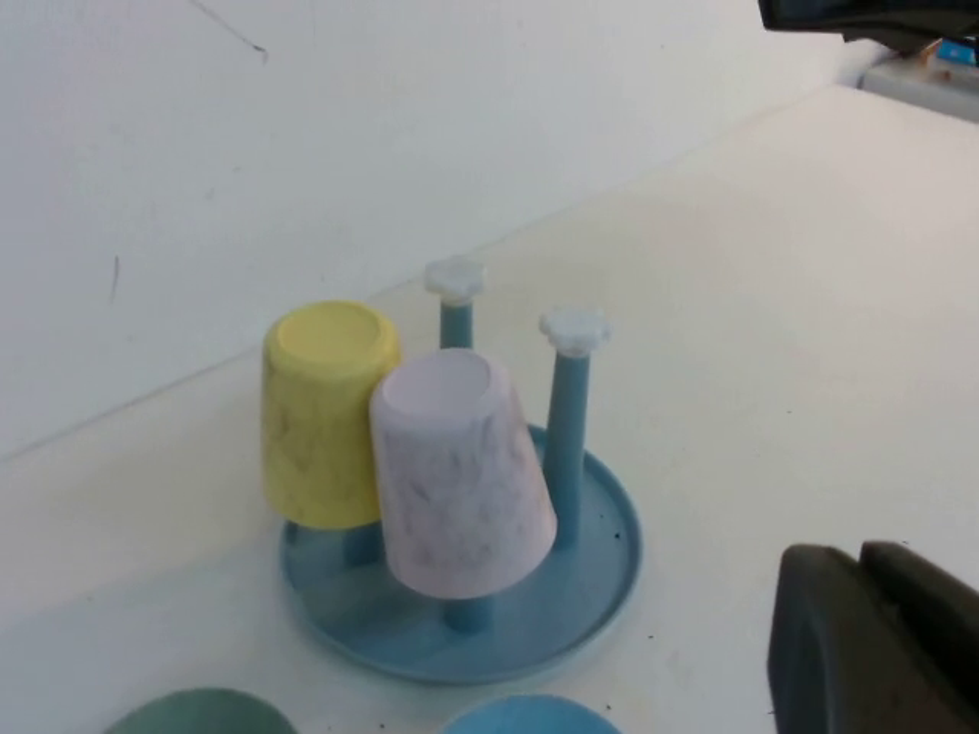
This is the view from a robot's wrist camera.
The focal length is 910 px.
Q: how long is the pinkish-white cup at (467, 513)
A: 103 mm
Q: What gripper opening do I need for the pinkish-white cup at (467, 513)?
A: 70 mm
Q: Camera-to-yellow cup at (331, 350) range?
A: 388 mm
